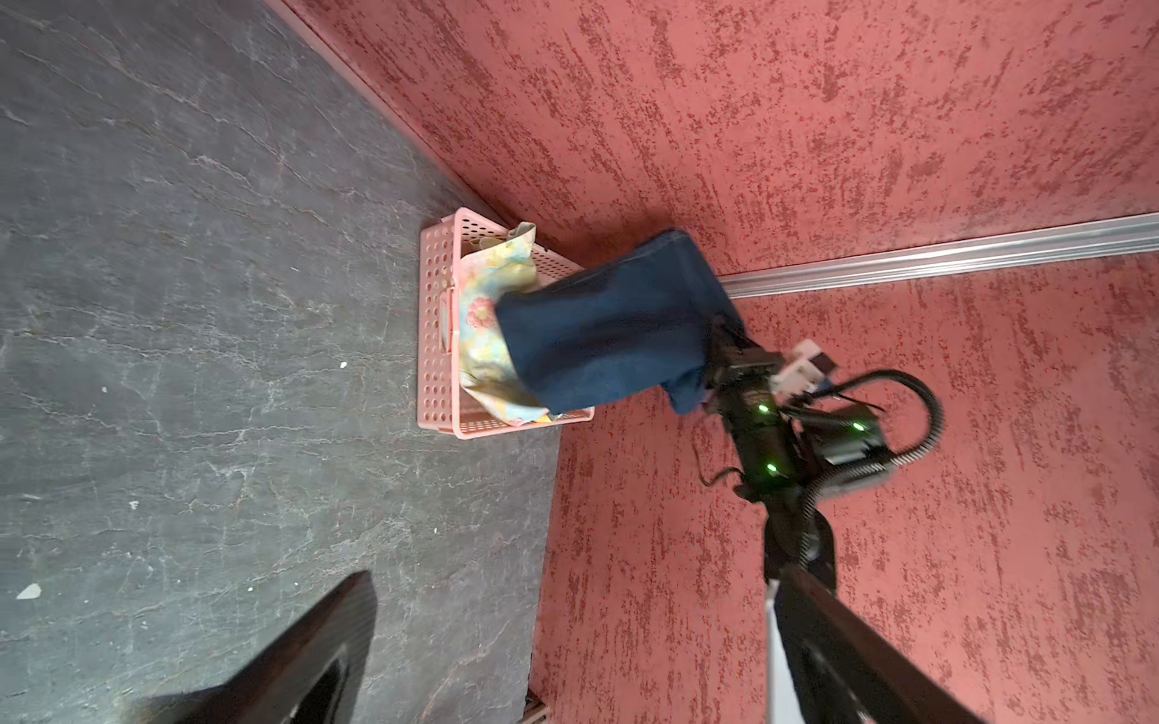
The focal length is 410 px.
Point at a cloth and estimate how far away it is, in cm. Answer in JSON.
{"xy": [609, 333], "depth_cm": 43.8}
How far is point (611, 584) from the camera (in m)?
0.733
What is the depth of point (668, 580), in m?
0.690
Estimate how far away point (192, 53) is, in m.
0.334
